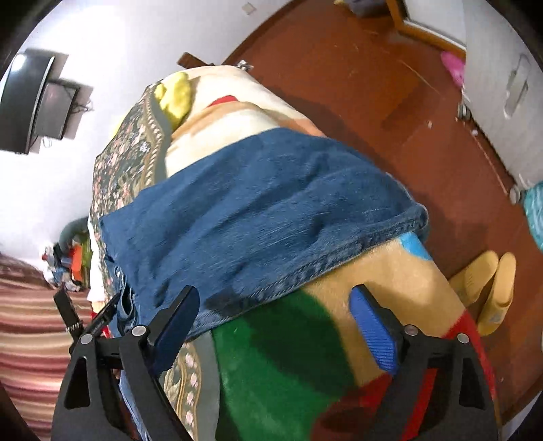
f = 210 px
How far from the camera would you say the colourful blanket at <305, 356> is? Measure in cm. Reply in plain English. That's 10.8cm.
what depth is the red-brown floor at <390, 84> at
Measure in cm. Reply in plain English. 58.6cm.
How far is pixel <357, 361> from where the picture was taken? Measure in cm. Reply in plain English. 9.9cm.
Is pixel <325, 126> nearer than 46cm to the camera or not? No
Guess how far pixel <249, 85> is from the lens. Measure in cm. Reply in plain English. Roughly 34.4cm from the viewpoint.
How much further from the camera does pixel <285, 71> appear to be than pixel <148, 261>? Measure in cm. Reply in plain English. Pixel <285, 71> is 73.1cm farther back.
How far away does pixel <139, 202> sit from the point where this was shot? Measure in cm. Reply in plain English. It's about 18.8cm away.
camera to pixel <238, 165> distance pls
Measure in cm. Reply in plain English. About 16.5cm.
